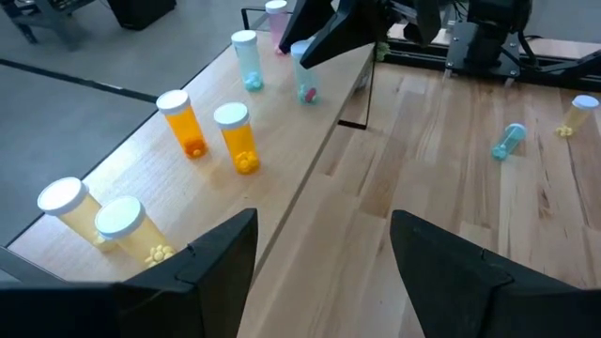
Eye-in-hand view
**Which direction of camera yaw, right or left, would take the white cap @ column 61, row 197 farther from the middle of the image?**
right

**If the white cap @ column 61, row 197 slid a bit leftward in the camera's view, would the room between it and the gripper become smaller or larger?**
larger

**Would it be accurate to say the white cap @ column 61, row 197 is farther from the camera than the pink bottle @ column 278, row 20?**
no

